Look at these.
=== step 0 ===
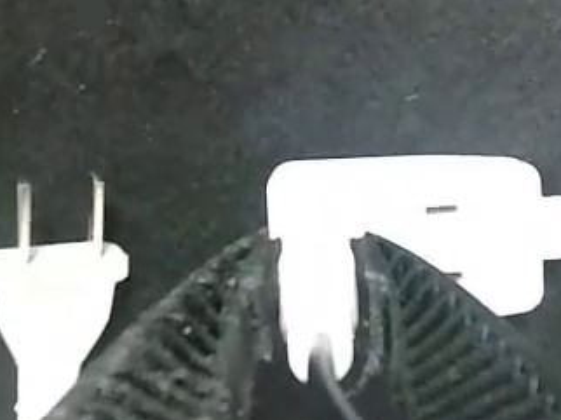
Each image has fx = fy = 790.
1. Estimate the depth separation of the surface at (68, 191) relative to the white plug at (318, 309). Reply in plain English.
Depth-wise, the surface at (68, 191) exceeds the white plug at (318, 309) by 3.4 cm.
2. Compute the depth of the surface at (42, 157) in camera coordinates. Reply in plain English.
The distance between the lens and the surface at (42, 157) is 16.0 cm.
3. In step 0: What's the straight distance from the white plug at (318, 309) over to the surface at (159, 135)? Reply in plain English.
The actual distance between the white plug at (318, 309) and the surface at (159, 135) is close to 5.3 cm.
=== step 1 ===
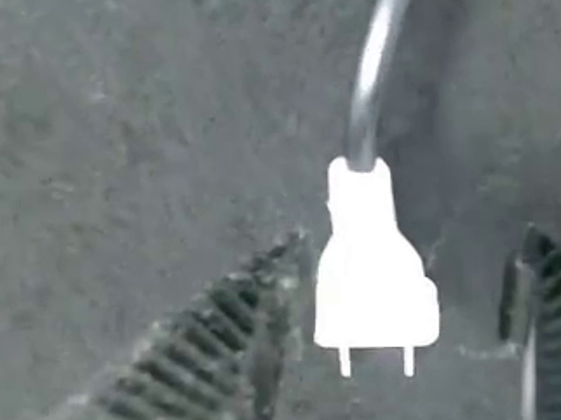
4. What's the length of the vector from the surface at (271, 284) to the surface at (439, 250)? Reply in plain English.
The Euclidean distance from the surface at (271, 284) to the surface at (439, 250) measures 4.9 cm.
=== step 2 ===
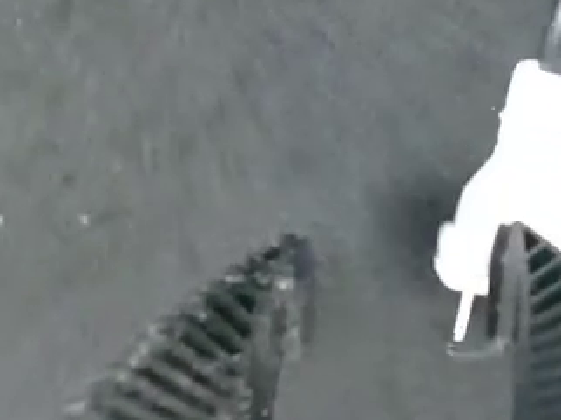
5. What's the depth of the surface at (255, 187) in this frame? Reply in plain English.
The surface at (255, 187) lies at roughly 13.7 cm from the camera.
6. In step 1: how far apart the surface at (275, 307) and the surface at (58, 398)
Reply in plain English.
As the crow flies, the surface at (275, 307) to the surface at (58, 398) is 8.1 cm.
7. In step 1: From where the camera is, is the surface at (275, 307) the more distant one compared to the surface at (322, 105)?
Nope
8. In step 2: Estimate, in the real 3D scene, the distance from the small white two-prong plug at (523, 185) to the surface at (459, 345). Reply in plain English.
The vector from the small white two-prong plug at (523, 185) to the surface at (459, 345) has a length of 4.0 cm.
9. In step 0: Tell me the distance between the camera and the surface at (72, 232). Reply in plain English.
The camera sees the surface at (72, 232) at a depth of 16.1 cm.
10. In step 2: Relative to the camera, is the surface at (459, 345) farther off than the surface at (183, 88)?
Yep
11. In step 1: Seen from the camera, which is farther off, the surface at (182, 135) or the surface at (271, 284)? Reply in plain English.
Of the surface at (182, 135) and the surface at (271, 284), the one farther from the camera is the surface at (182, 135).
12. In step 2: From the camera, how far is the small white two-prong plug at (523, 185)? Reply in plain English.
The small white two-prong plug at (523, 185) appears at a camera distance of 12.3 cm.
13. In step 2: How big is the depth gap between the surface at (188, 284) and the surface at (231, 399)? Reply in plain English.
The surface at (188, 284) is more remote from the camera than the surface at (231, 399) by 5.3 cm.
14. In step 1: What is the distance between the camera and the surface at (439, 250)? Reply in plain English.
From the lens, the surface at (439, 250) is about 15.2 cm away.
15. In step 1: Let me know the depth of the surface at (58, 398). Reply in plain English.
Measured from the camera, the surface at (58, 398) is 17.6 cm away.
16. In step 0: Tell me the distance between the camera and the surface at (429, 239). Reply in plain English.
The picture puts the surface at (429, 239) at a depth of 14.1 cm.
